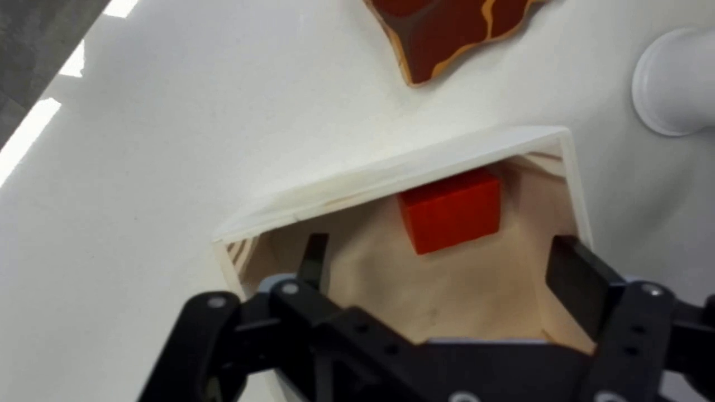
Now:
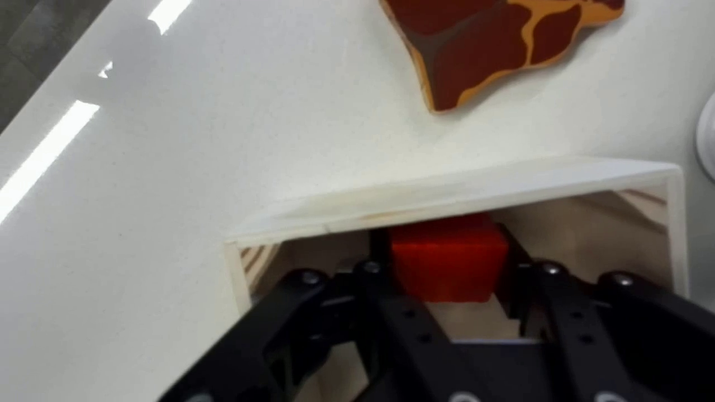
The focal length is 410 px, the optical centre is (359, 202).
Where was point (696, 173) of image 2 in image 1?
[635, 125]
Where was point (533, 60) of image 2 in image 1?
[493, 34]
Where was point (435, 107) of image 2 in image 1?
[413, 80]
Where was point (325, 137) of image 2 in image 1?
[317, 114]
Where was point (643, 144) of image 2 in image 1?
[589, 101]
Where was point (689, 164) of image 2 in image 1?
[628, 117]
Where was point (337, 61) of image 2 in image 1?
[322, 45]
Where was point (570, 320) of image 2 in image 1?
on the gripper
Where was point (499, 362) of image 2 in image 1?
on the gripper
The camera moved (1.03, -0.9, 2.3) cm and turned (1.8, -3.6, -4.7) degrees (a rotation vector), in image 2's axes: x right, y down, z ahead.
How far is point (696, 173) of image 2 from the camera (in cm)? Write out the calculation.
Same point in image 1: (635, 125)
Lens distortion: small
Corrected for the turn = (635, 125) rotated by (-1.8, 3.6, 4.7) degrees = (678, 160)
Disparity in x = 678 - 696 = -18 px
Pixels from centre = 678 - 359 = 319 px
Depth = (focal length * move right - pixels from centre * move ahead) / disparity = (410 * 1.03 - 319 * 2.3) / (-18) = (422.3 - 733.7) / (-18) = -311.4 / (-18) = 17.3 cm
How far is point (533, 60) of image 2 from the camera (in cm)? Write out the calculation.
Same point in image 1: (493, 34)
Lens distortion: small
Corrected for the turn = (493, 34) rotated by (-1.8, 3.6, 4.7) degrees = (533, 58)
Disparity in y = 58 - 60 = -2 px, too small to triangulate
Depth ~ 15.8 cm
